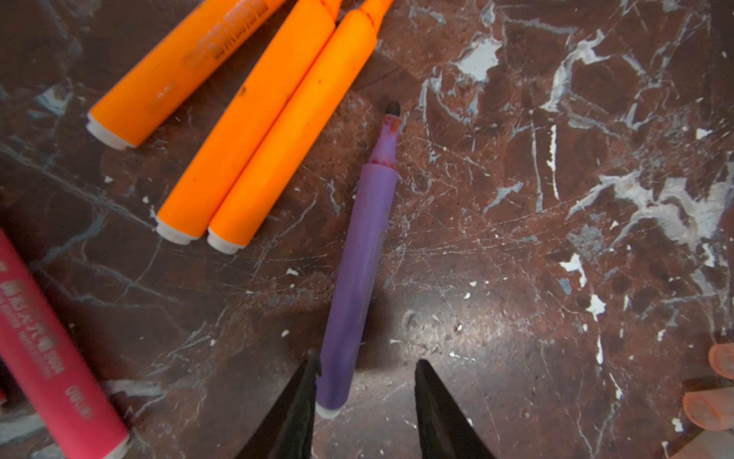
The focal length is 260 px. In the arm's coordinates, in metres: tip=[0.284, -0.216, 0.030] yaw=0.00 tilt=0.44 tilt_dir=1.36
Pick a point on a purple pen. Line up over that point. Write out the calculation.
Purple pen: pixel (358, 270)
Spot straight below the gripper: (360, 357)
Error right in the image ≈ -0.001 m
Error up in the image ≈ 0.036 m
Image right, in the arm's axes = (cos(yaw), sin(yaw)) = (cos(0.00), sin(0.00)) = (1.000, 0.000)
Image up, in the arm's axes = (-sin(yaw), cos(yaw)) = (0.000, 1.000)
Move = error right · image right + error up · image up = -0.001 · (1.000, 0.000) + 0.036 · (0.000, 1.000) = (-0.001, 0.036) m
New position = tip + move = (0.284, -0.216) + (-0.001, 0.036) = (0.283, -0.180) m
Distance to move = √((-0.001)² + 0.036²) = 0.036 m
Lined up before moving (within 0.02 m)? 0.036 ≥ 0.02, so no
